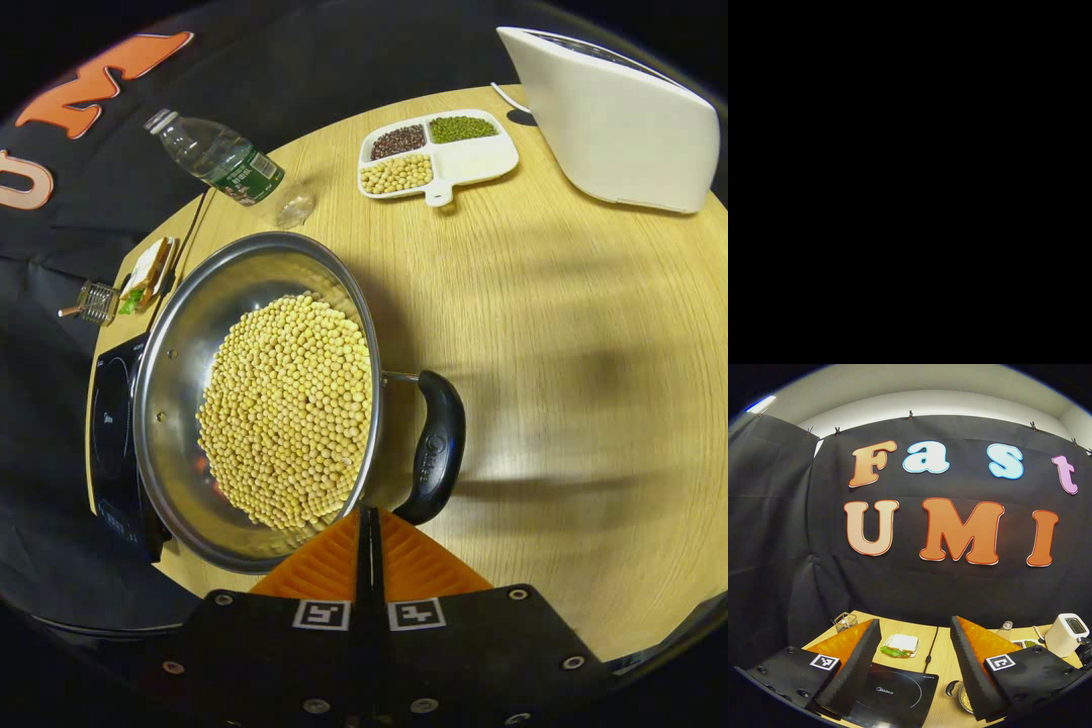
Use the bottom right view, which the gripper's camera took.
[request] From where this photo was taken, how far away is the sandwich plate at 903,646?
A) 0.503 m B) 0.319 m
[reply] A) 0.503 m
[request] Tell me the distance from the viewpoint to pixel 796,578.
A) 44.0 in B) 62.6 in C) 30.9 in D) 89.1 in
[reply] C) 30.9 in
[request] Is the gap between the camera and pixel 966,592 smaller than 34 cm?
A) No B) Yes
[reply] A) No
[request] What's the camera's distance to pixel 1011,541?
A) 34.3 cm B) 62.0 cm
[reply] B) 62.0 cm
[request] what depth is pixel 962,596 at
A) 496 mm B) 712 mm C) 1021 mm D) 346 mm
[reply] B) 712 mm
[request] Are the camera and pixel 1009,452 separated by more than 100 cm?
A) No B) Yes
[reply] A) No
